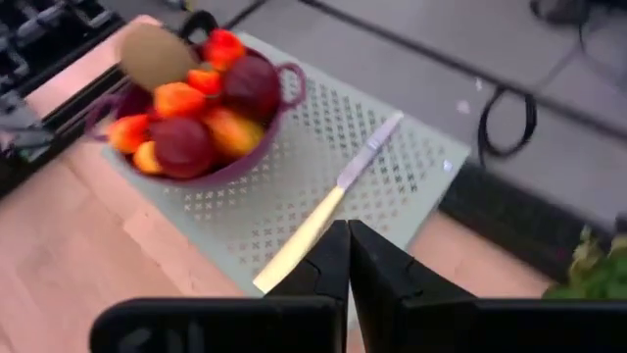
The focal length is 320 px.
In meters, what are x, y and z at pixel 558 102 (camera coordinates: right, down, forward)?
(1.155, -0.360, 1.491)

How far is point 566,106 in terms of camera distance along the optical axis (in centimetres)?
147.8

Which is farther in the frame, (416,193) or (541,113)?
(541,113)

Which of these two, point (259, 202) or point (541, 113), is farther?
point (541, 113)

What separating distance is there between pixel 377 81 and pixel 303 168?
147.9 cm

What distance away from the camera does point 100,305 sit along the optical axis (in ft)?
1.404

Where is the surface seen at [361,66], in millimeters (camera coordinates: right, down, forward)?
(247, -614, 1736)

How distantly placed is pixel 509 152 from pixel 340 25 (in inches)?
48.26

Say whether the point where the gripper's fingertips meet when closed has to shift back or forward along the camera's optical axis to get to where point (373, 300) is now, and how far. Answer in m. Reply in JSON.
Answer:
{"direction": "back", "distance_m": 0.036}

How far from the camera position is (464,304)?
0.122ft

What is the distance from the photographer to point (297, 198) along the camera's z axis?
301 millimetres

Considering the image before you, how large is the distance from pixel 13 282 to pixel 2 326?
58mm

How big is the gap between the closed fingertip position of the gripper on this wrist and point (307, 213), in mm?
186

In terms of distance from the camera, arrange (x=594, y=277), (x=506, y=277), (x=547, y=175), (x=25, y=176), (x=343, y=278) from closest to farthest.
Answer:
(x=343, y=278) < (x=594, y=277) < (x=506, y=277) < (x=25, y=176) < (x=547, y=175)

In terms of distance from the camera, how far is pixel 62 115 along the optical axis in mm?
586

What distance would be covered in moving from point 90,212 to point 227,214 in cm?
34.0

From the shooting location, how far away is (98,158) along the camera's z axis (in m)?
0.549

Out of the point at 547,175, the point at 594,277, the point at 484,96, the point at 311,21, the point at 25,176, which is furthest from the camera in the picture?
the point at 311,21

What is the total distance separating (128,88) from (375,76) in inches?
60.92

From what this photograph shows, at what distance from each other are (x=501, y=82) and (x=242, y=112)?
1.704 m

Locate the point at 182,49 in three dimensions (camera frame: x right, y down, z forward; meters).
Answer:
(-0.114, -0.110, 0.269)

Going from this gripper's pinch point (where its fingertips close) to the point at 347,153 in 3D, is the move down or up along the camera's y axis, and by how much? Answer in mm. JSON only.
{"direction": "up", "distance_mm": 43}

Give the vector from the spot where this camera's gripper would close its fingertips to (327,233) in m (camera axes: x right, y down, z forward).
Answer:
(-0.007, -0.002, -0.016)

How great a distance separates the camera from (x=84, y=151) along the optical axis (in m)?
0.559

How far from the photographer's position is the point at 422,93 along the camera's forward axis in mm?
1600

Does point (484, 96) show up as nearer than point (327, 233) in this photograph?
No

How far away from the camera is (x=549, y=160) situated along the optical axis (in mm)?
1355
